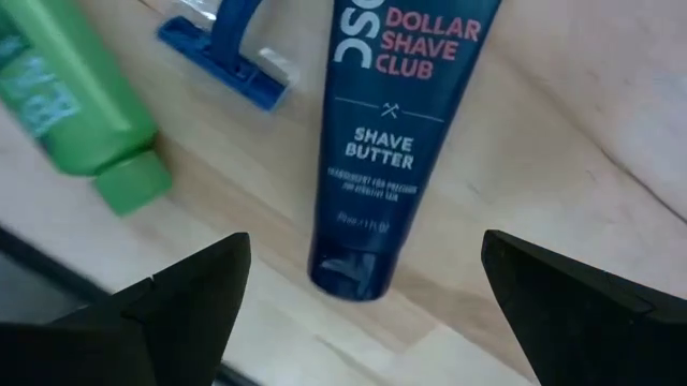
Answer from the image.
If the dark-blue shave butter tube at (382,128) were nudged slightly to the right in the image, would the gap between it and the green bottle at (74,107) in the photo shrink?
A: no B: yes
A
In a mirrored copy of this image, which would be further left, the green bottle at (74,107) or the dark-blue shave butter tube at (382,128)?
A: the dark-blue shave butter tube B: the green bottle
A
